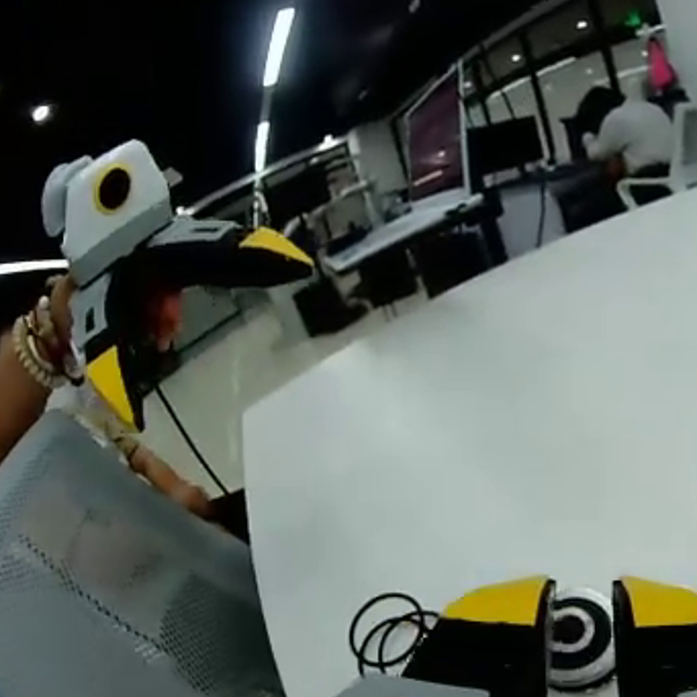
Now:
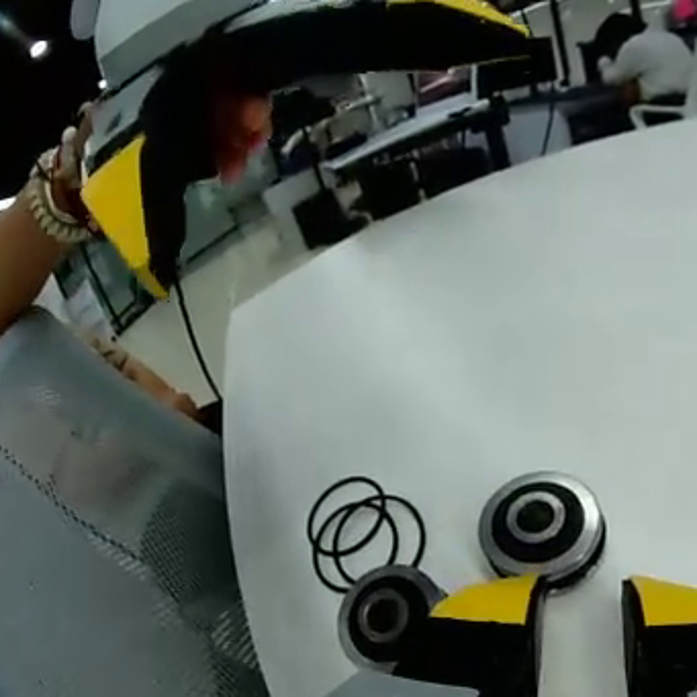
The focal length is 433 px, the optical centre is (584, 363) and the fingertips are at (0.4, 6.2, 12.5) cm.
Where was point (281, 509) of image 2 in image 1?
[310, 602]
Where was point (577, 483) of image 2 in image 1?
[602, 596]
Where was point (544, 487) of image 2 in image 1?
[577, 603]
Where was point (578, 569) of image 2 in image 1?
[605, 674]
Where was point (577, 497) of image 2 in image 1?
[603, 609]
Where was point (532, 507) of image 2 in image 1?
[565, 621]
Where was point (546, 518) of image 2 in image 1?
[578, 630]
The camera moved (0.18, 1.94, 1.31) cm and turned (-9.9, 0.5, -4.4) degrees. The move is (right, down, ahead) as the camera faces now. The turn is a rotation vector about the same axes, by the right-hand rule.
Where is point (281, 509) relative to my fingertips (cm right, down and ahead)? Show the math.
Match in image 1: (310, 602)
Lens distortion: too large to triangulate
Depth by eye ~ 17.0 cm
Right of the camera ~ -15.3 cm
Down from the camera ~ 7.4 cm
From the fingertips = (right, down, depth) - fingertips = (-15.3, 7.4, 17.0) - (0.4, 6.2, 12.5) = (-15.7, 1.2, 4.5) cm
Between the fingers? no
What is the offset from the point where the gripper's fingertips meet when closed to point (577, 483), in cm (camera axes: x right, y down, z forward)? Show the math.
Match in image 1: (602, 596)
Lens distortion: too large to triangulate
Depth by eye ~ 14.5 cm
Right of the camera = (x - centre x) * depth / focal length = (577 - 584) * 14.5 / 433 = -0.2 cm
Down from the camera = (y - centre y) * depth / focal length = (483 - 363) * 14.5 / 433 = 4.0 cm
From the fingertips = (right, down, depth) - fingertips = (-0.2, 4.0, 14.5) - (0.4, 6.2, 12.5) = (-0.6, -2.2, 2.0) cm
Between the fingers? no
